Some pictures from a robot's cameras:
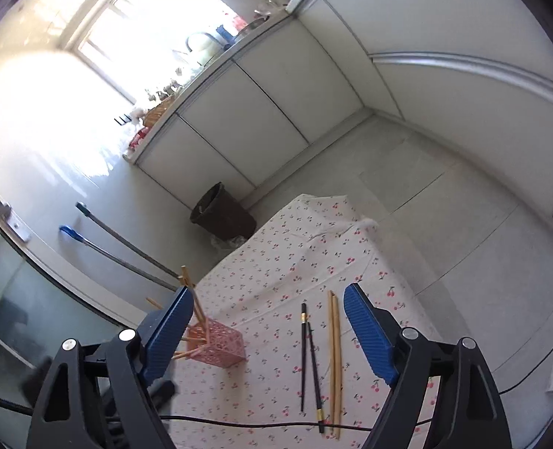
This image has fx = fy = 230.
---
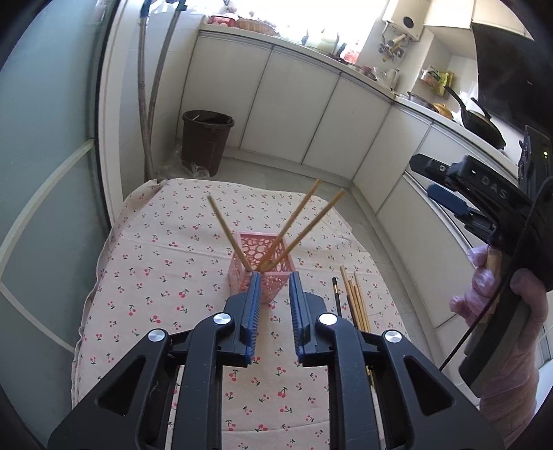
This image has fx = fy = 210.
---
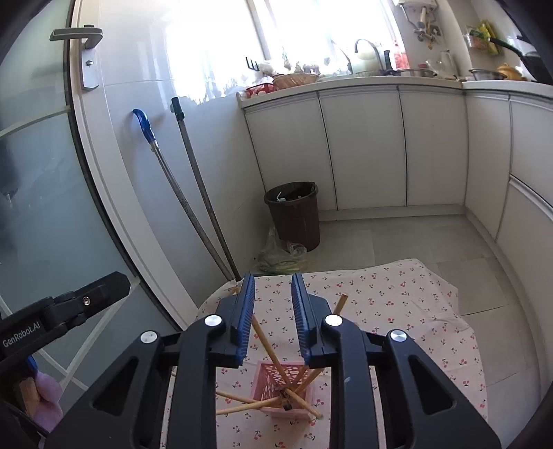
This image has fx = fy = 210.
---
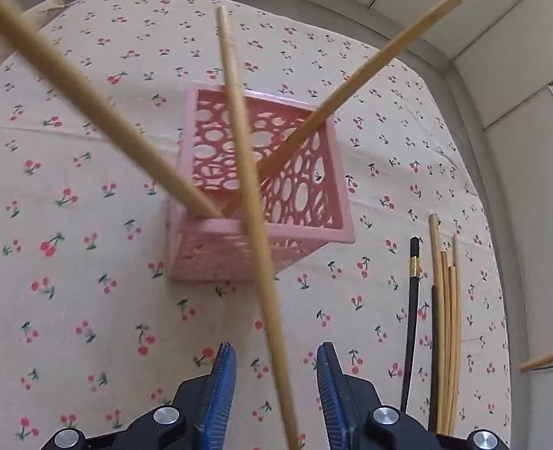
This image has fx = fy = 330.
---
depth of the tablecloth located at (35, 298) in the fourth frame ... 16.5 centimeters
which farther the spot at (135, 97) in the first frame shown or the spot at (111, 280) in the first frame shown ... the spot at (135, 97) in the first frame shown
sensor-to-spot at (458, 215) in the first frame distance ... 51.7 centimeters
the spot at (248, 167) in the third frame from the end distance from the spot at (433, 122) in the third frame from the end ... 109.0 centimeters
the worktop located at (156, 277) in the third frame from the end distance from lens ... 30.9 centimeters
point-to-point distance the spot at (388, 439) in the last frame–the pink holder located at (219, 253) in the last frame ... 11.7 centimeters
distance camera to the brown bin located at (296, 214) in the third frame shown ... 93.0 centimeters
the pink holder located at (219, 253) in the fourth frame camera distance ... 16.0 centimeters
